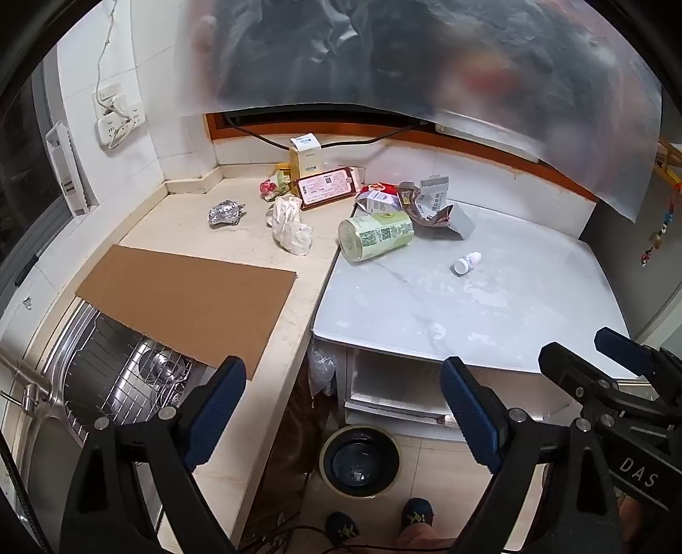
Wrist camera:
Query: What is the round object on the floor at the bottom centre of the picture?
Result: It is a dark basin with a pale rim.
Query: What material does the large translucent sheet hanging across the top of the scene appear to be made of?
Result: It appears to be made of thin plastic film.
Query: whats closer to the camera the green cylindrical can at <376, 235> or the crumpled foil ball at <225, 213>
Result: Should be the green cylindrical can.
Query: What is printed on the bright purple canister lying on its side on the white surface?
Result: The canister lying on its side is not purple; it is pale green.
